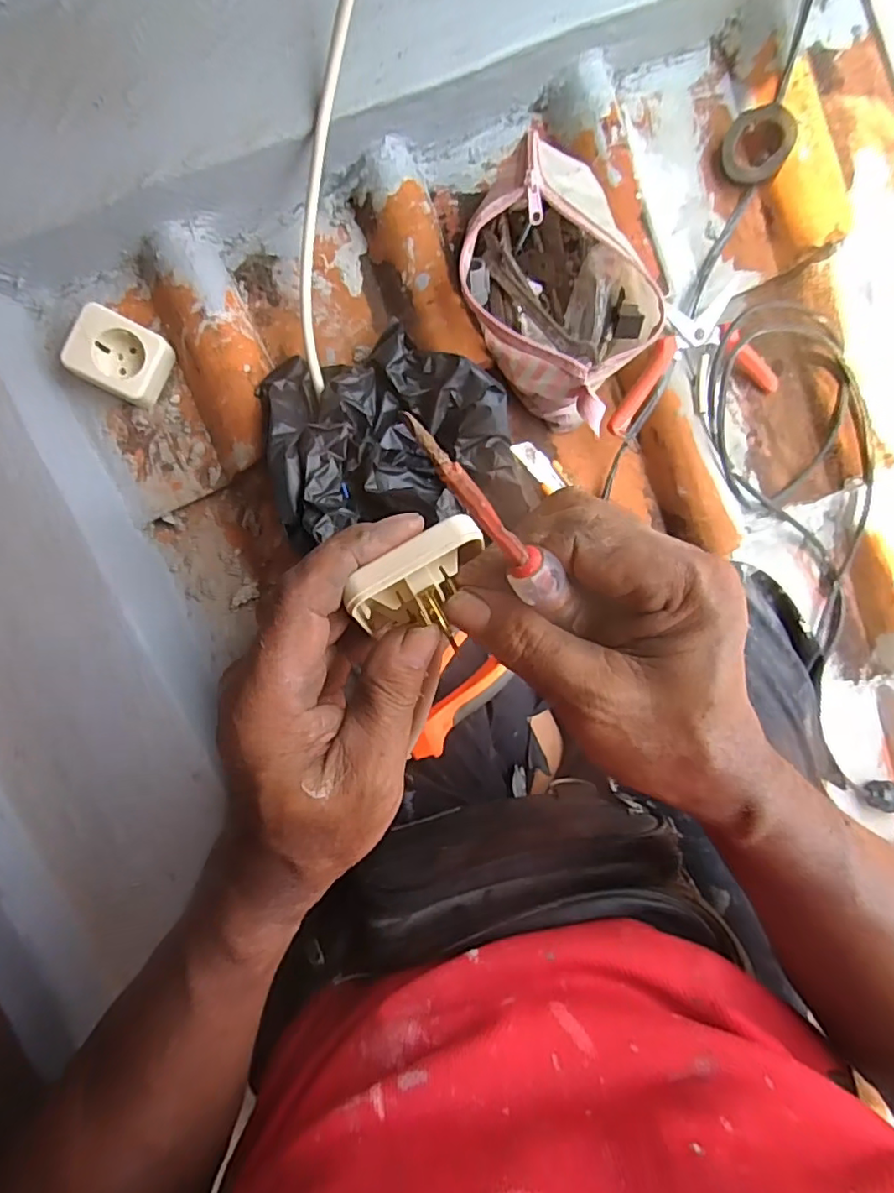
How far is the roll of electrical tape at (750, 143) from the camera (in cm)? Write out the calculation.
Edges: (759, 105), (759, 185)
True size: about 7.1 cm
Apparent size = 185 - 105 = 80 px
Focal length: about 580 px
Distance = focal length * true size / apparent size = 580 * 7.1 / 80 = 51.5 cm
